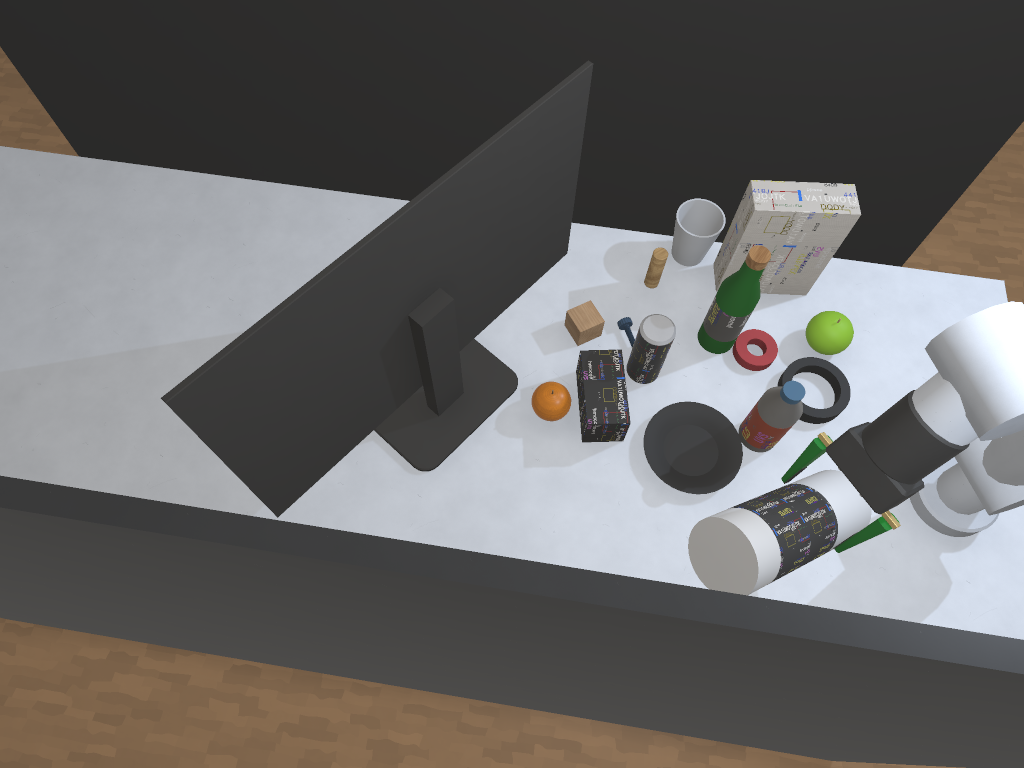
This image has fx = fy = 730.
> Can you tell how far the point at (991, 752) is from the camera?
89.6 cm
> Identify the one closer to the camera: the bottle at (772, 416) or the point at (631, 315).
the bottle at (772, 416)
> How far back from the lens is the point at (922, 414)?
70.9 cm
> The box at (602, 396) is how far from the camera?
108.3 cm
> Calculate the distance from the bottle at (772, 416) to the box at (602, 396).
23.9 cm
